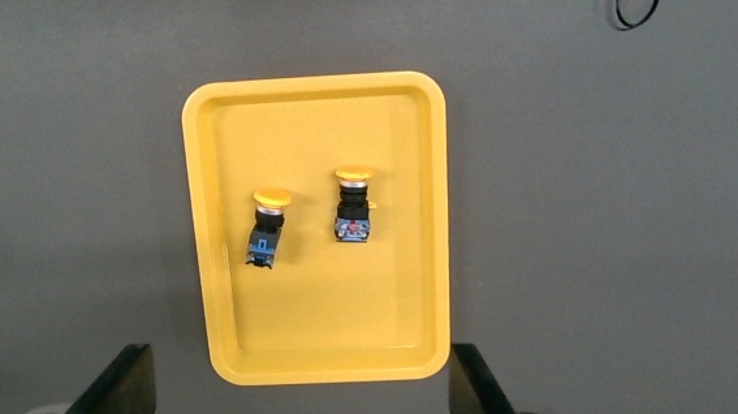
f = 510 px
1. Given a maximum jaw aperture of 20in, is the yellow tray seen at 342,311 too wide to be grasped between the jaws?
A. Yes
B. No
B. No
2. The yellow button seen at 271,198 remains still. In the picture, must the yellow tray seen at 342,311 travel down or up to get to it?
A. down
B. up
B. up
